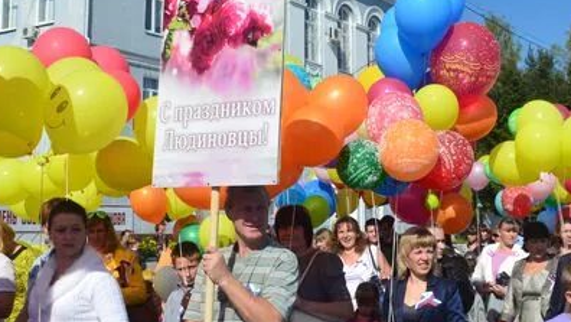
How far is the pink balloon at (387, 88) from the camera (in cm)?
694.5
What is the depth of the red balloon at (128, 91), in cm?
626.2
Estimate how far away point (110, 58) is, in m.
6.590
